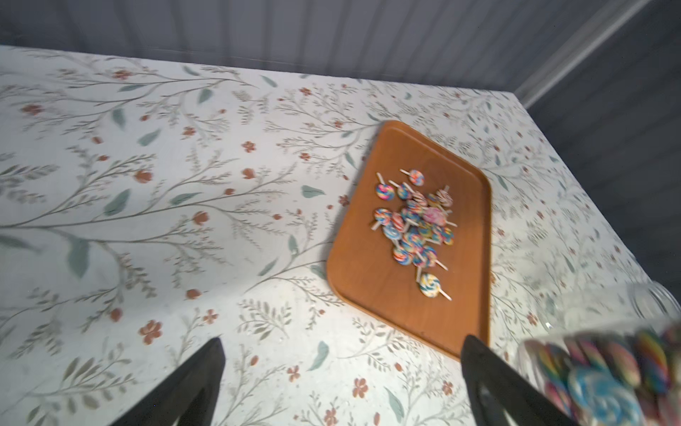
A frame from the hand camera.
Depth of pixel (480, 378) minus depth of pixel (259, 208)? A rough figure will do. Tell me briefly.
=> Approximately -20 cm.
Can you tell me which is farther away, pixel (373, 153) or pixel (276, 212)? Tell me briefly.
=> Looks like pixel (373, 153).
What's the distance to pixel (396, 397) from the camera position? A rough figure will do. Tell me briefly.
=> Maybe 25 cm.
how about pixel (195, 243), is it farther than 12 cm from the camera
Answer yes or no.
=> yes
